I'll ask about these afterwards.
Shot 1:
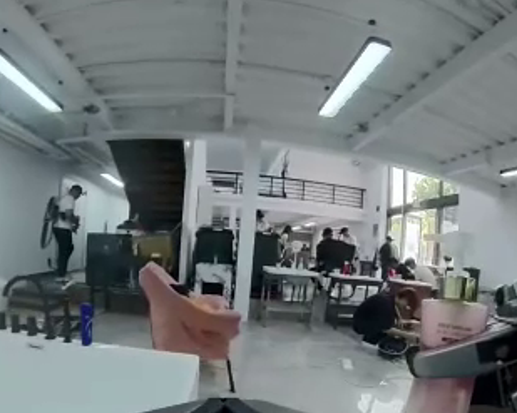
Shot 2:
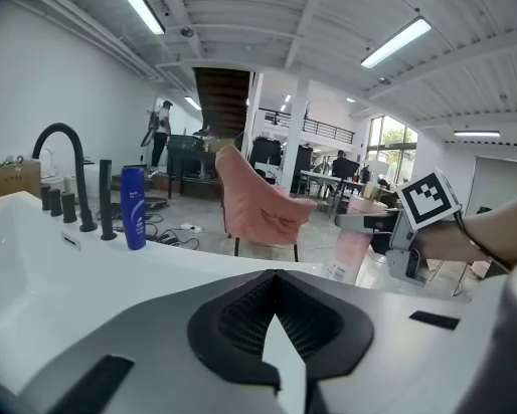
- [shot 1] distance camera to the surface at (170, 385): 0.7 metres
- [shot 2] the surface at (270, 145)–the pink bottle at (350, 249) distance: 3.0 metres
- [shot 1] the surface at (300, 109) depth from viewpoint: 3.5 metres
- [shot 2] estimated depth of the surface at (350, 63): 1.7 metres
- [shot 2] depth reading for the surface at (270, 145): 2.9 metres
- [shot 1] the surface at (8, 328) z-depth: 0.8 metres
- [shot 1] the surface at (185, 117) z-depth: 3.7 metres
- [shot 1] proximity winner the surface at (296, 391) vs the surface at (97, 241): The surface at (296, 391)
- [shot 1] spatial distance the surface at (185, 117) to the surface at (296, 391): 3.7 metres
